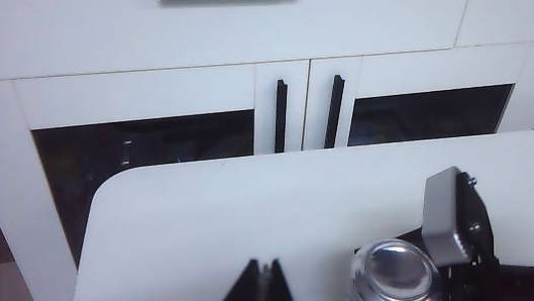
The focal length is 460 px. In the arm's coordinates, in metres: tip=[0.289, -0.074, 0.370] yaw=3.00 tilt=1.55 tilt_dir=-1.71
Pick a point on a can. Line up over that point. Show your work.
Can: at (400, 285)
Where the gripper would land: below the image
Gap right in the image ≈ 0.085 m
Gap up in the image ≈ 0.150 m
Image right, in the arm's axes = (cos(yaw), sin(yaw)) = (cos(3.00), sin(3.00)) = (-0.990, 0.141)
Image up, in the arm's axes = (-sin(yaw), cos(yaw)) = (-0.141, -0.990)
Move = gap right · image right + gap up · image up = 0.085 · (-0.990, 0.141) + 0.150 · (-0.141, -0.990) = (-0.105, -0.137) m
New position = tip + move = (0.289, -0.074) + (-0.105, -0.137) = (0.184, -0.211) m
Length of the move = √((-0.105)² + (-0.137)²) = 0.173 m
Lined up before the move (within 0.02 m)? 0.173 ≥ 0.02, so no
